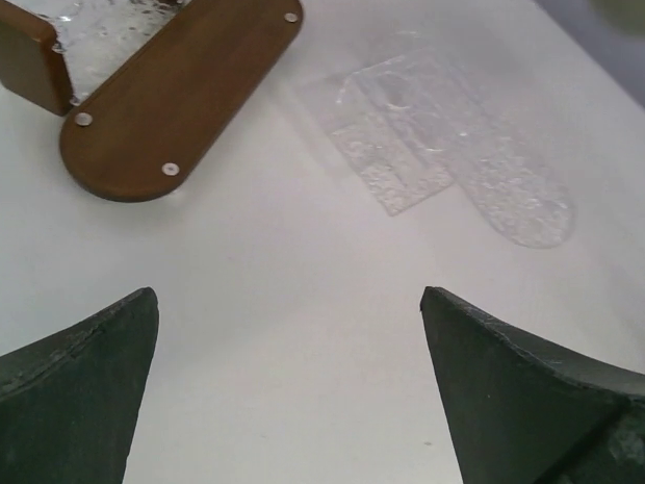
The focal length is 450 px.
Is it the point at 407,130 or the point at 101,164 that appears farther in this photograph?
the point at 407,130

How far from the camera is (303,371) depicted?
31.7cm

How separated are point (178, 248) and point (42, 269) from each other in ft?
0.307

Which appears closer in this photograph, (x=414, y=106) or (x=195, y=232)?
(x=195, y=232)

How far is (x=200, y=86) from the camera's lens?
378mm

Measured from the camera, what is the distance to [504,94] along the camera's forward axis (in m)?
0.527

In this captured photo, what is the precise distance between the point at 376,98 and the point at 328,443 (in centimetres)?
33.3

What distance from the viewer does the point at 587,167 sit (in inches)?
19.98

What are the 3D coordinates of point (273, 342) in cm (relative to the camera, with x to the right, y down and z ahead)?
(-3.6, 7.3, 32.0)

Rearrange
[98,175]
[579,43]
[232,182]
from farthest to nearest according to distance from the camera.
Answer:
[579,43], [232,182], [98,175]

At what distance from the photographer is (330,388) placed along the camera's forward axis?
1.040ft

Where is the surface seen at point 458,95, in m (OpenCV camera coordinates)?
(0.149, -0.162, 0.505)

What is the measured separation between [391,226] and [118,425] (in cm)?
31.4

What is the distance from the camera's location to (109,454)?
0.347ft

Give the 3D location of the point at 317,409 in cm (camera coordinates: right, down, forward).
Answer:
(-0.4, 11.6, 30.8)

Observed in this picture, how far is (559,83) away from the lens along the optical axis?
1.858 feet

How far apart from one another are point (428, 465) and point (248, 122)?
31.4 centimetres

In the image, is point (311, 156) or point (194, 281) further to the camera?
point (311, 156)

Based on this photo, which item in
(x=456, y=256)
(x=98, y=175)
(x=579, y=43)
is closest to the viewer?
(x=98, y=175)

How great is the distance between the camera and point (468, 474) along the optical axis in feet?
0.375

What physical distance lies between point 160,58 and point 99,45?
0.062 m

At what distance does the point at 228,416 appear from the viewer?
0.289m

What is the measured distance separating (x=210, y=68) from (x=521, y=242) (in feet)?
1.072
